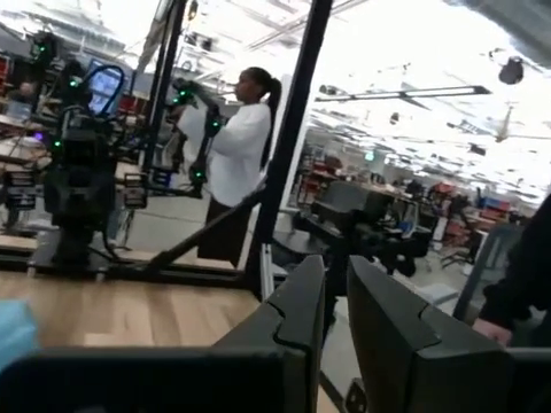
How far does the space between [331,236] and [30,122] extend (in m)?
1.82

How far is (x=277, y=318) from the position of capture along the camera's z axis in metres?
0.07

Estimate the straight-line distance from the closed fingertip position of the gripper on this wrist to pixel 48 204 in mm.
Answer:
575

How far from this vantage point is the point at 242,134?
2156 millimetres

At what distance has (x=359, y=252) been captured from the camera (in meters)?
0.91

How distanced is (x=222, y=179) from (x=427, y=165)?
3700 millimetres

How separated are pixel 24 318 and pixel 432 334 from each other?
20.41 inches

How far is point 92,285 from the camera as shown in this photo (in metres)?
0.72

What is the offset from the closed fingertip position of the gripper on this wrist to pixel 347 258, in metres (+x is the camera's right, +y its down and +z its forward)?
(0.164, 0.113, 0.825)

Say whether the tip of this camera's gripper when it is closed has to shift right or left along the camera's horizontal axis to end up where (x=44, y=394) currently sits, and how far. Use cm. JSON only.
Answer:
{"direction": "left", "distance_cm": 4.2}

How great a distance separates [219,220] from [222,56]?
15.135 ft

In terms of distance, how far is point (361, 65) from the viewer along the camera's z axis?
4.83m

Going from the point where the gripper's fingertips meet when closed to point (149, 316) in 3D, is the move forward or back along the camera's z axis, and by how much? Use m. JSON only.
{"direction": "forward", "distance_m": 0.537}

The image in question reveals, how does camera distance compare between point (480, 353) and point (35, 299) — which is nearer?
point (480, 353)

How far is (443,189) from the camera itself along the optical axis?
497.3cm

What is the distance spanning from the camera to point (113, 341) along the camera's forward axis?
550 mm

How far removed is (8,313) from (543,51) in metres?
3.92

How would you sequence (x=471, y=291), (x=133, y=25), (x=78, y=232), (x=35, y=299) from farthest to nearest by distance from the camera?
(x=133, y=25)
(x=471, y=291)
(x=78, y=232)
(x=35, y=299)

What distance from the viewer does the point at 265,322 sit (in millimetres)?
67

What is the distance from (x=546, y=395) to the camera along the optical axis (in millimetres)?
33

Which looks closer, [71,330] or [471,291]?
[71,330]

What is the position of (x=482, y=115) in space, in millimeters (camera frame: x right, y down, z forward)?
(2611, -1153, 4471)

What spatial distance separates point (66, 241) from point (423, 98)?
15.838 feet

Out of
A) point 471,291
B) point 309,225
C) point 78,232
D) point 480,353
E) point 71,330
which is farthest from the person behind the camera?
point 471,291

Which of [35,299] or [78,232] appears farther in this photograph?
[78,232]

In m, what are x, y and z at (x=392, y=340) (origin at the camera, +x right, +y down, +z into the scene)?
(0.020, 0.023, 0.062)

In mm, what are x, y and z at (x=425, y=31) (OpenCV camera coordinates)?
(1584, -1853, 3804)
